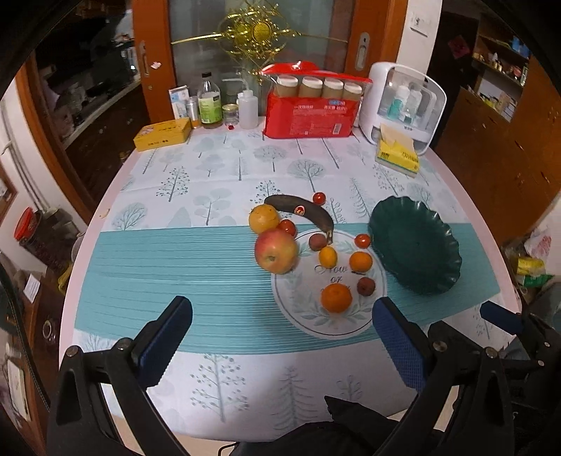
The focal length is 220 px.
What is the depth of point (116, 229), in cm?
38.2
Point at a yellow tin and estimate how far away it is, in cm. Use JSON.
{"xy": [162, 134], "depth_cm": 54.1}
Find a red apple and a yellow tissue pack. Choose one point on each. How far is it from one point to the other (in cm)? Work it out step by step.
Red apple: at (276, 249), depth ≈ 31.5 cm
Yellow tissue pack: at (397, 154), depth ≈ 51.7 cm
Offset across the image ≈ 42.5 cm
Depth offset = 51.7 - 31.5 = 20.2 cm
Distance = sqrt(offset across the image^2 + depth offset^2) = sqrt(42.5^2 + 20.2^2) = 47.1 cm
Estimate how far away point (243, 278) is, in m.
0.343
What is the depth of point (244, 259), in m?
0.364
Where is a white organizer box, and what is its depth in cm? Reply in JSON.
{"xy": [403, 104], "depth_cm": 54.0}
